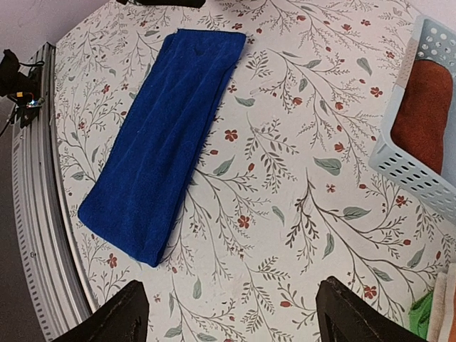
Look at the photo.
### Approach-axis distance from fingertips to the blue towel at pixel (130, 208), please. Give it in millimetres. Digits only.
171

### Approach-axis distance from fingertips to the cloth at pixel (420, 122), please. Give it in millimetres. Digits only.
129

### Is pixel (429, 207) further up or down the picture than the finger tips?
Up

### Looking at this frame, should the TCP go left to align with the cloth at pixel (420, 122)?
Nope

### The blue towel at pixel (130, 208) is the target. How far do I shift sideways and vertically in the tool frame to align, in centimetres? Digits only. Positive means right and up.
(-12.2, -7.5)

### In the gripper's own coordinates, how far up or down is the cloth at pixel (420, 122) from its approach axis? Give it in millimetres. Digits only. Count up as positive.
49

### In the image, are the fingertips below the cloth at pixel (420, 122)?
Yep

